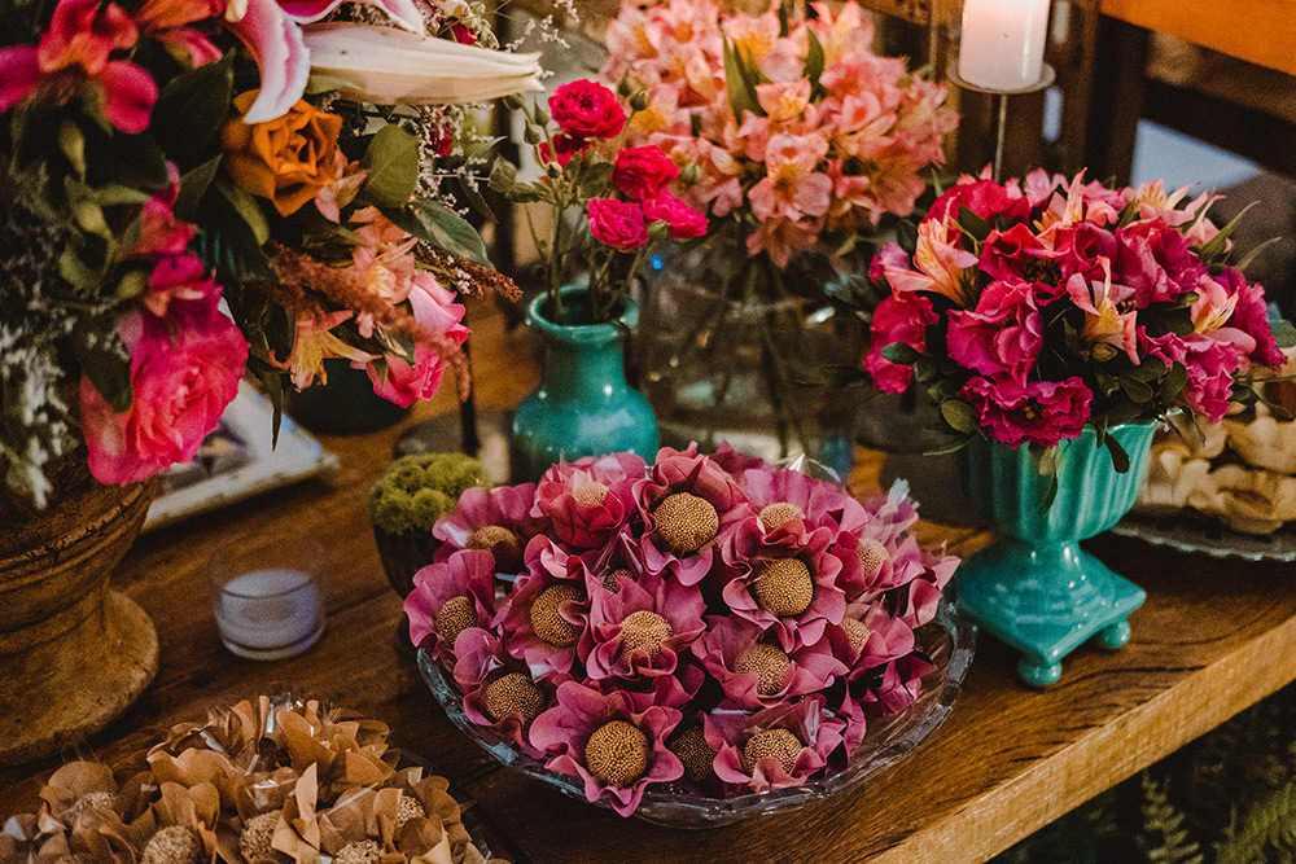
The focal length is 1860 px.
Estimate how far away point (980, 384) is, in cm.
80.9
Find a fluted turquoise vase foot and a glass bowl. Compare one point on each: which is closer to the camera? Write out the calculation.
Fluted turquoise vase foot: at (1049, 548), depth ≈ 90.7 cm
Glass bowl: at (745, 806), depth ≈ 75.8 cm
Comparison: 75.8 < 90.7
Answer: glass bowl
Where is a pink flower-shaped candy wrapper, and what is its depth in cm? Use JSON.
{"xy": [609, 742], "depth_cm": 75.4}
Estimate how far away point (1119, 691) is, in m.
0.897
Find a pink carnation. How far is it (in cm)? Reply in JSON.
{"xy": [1029, 408], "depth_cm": 80.9}
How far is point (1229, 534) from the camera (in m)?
0.963
